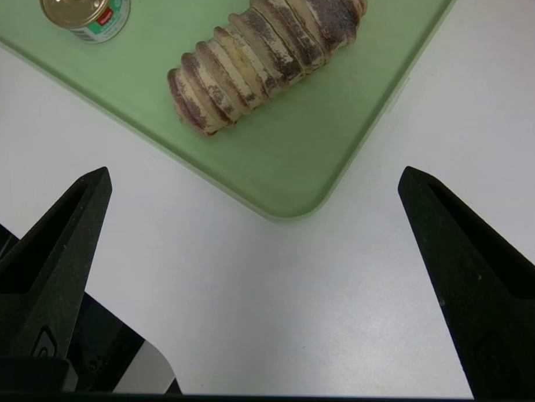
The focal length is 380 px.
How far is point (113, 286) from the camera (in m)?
0.321
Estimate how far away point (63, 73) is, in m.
0.339
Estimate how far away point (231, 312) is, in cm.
29.7
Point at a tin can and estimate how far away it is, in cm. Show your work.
Position in the image: (88, 8)
Edges: (44, 13), (128, 13)
Size in the image = 128 − 44 = 84 px
Actual size ≈ 6.7 cm
Depth = focal length × actual size / size in the image = 380 × 6.7 / 84 = 30.3 cm
